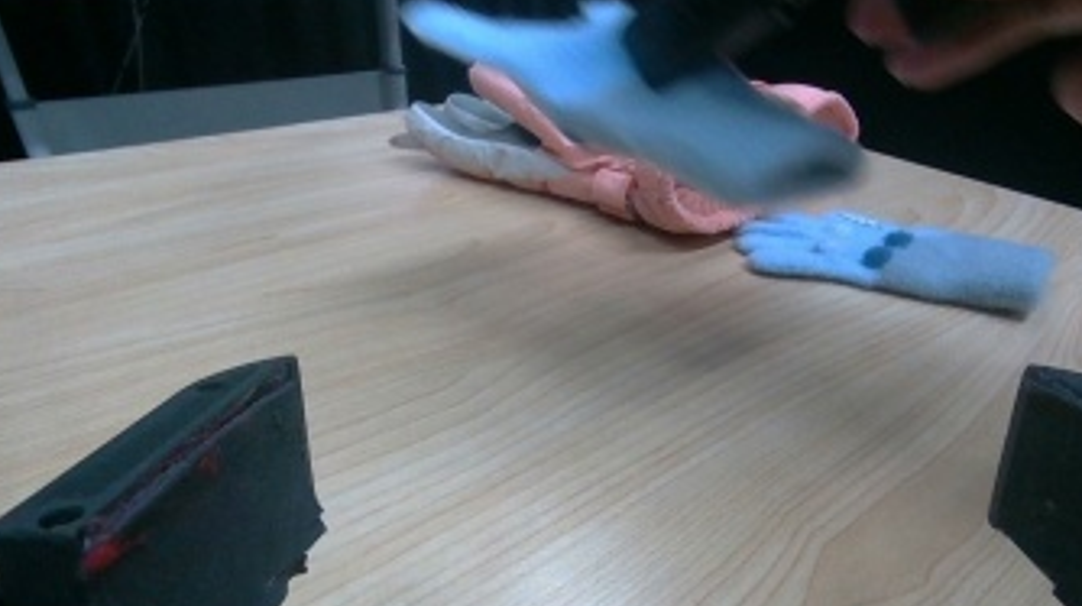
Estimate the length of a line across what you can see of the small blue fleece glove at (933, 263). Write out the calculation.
True size ≈ 12.8 cm
Edge pixels: (741, 232), (1044, 281)
Size in pixels = √((1044 − 741)² + (281 − 232)²) = 307 px
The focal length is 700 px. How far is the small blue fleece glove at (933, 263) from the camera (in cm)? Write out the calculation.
Depth = focal length × true size / size in pixels = 700 × 12.8 / 307 = 29.2 cm
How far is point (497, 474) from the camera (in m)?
0.193
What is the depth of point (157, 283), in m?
0.279
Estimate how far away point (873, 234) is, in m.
0.325
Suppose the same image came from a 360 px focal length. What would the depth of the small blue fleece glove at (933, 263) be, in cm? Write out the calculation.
Depth = focal length × true size / size in pixels = 360 × 12.8 / 307 = 15.0 cm
